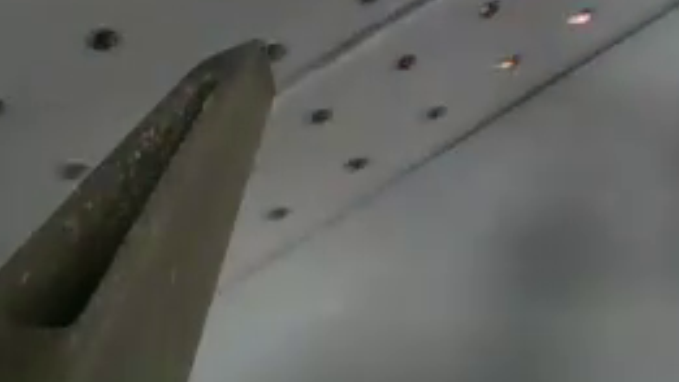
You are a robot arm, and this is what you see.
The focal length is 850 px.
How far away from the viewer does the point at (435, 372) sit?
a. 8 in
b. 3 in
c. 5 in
a
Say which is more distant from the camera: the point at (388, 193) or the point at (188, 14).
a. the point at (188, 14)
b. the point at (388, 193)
b
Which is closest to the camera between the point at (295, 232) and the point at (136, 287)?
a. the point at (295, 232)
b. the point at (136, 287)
b
